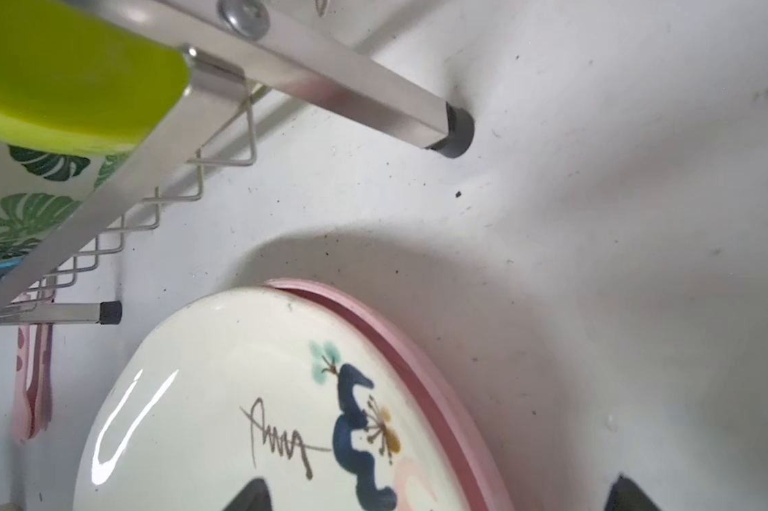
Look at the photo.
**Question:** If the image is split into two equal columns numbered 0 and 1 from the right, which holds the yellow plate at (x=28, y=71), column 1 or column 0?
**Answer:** column 1

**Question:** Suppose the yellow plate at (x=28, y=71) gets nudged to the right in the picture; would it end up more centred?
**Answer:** yes

